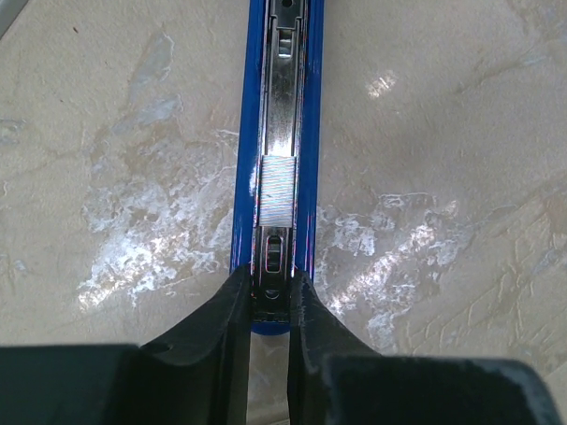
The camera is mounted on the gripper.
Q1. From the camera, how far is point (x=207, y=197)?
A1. 6.4 inches

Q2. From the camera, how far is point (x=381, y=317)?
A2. 6.4 inches

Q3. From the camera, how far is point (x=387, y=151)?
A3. 6.4 inches

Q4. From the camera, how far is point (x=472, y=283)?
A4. 6.4 inches

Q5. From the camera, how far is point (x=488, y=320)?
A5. 6.4 inches

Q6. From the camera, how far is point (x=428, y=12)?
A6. 6.4 inches

